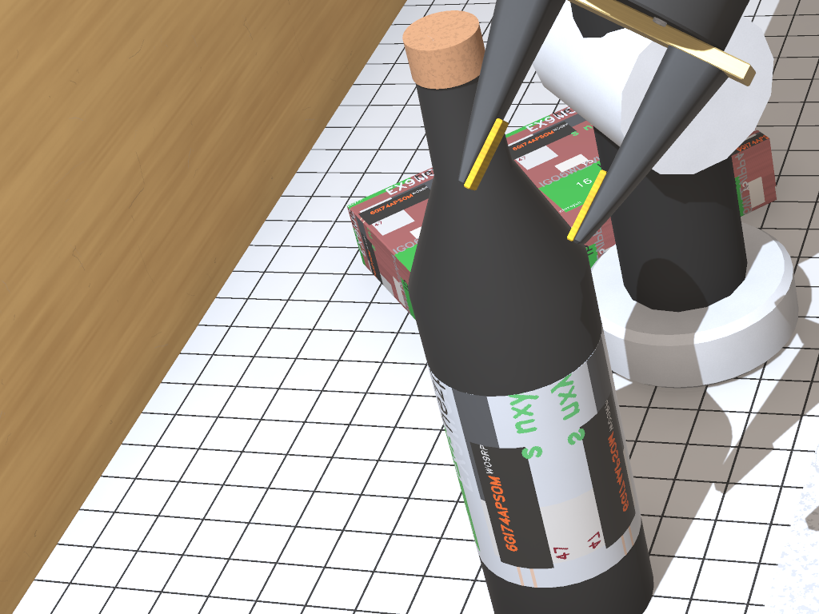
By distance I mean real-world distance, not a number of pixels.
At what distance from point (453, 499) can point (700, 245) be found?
0.177 m

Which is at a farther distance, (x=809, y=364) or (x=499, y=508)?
(x=809, y=364)

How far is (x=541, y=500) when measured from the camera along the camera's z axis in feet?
2.904

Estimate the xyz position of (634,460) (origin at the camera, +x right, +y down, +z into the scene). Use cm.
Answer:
(11.2, 7.6, 103.2)

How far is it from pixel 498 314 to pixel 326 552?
9.54 inches

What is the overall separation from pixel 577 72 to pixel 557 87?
0.103 feet

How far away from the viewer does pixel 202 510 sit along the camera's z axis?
1.074 metres

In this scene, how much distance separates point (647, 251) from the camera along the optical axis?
1.047m

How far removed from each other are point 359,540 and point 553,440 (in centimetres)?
19.1

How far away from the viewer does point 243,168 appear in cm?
125.8

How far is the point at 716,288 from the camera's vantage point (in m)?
1.059

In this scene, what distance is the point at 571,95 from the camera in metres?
1.011

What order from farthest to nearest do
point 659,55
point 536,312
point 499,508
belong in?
1. point 659,55
2. point 499,508
3. point 536,312

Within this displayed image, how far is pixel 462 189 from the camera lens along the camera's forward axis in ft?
2.690

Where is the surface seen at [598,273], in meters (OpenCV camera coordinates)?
(0.101, -0.018, 1.106)

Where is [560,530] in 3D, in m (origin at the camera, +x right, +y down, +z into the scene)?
(0.065, 0.096, 0.896)

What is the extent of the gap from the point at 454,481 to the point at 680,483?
0.115 m

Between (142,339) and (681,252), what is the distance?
308mm

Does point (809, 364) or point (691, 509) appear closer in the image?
point (691, 509)

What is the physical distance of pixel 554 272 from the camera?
834 mm

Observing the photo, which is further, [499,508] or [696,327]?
[696,327]

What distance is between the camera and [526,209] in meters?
0.828

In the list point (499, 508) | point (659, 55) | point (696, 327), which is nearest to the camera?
point (499, 508)
